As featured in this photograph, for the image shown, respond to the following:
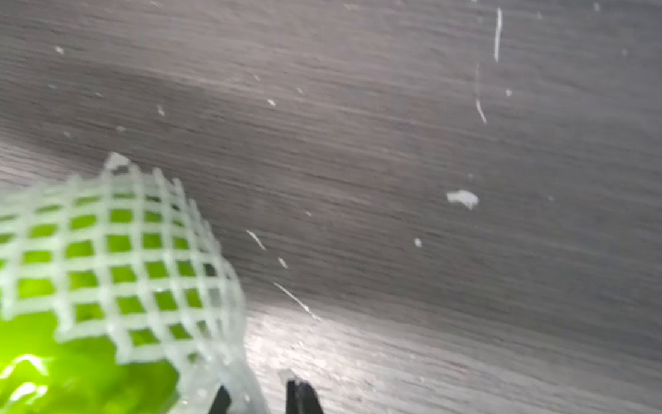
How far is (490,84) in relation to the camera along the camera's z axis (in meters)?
0.150

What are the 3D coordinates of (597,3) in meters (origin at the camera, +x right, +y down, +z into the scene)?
(0.089, -0.066, 0.148)

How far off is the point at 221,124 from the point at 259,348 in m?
0.083

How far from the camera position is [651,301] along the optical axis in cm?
15.9

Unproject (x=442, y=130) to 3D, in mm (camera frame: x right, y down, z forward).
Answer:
(39, -26, 152)

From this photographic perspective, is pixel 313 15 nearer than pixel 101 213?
No

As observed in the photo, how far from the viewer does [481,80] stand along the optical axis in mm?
150

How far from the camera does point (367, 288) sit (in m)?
0.158

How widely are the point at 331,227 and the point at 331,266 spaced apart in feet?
0.045

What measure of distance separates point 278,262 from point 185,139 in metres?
0.058

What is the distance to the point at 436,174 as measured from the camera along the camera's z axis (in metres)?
0.154

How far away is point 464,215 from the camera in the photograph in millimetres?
156

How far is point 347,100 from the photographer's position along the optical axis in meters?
0.150

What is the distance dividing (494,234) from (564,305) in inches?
1.29

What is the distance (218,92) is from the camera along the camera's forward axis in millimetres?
149

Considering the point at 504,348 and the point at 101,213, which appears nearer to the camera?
the point at 101,213

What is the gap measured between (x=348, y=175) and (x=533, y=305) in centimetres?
7.8

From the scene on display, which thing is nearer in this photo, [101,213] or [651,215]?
[101,213]

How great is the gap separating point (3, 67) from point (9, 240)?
0.342 ft

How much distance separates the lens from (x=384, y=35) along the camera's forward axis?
14.8 cm

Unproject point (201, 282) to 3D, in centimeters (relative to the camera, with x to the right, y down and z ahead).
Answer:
(-3.5, 1.9, 10.7)
